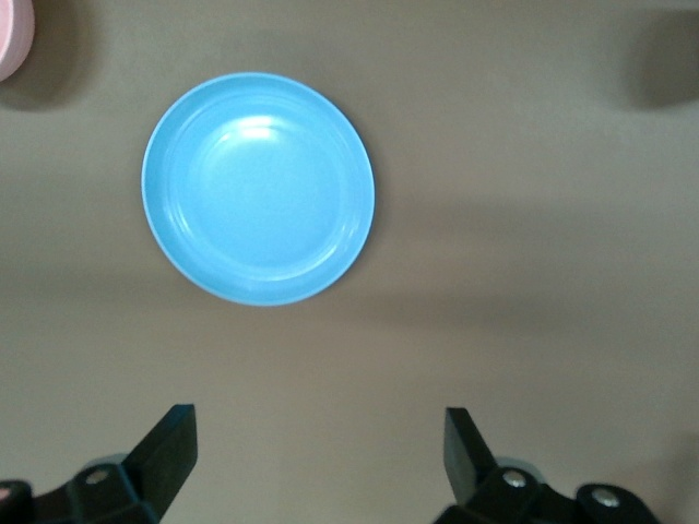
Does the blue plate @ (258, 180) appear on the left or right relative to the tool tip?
left
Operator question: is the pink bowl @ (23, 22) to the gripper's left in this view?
Yes.
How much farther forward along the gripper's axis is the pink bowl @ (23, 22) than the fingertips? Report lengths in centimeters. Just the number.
17.2
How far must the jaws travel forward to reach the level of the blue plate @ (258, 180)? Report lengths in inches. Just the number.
8.9
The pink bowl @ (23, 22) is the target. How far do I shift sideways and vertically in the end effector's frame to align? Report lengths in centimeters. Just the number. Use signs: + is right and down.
(-22.8, -21.8)
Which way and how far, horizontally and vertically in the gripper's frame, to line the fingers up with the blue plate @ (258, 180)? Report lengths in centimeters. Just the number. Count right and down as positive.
(-7.0, -10.8)
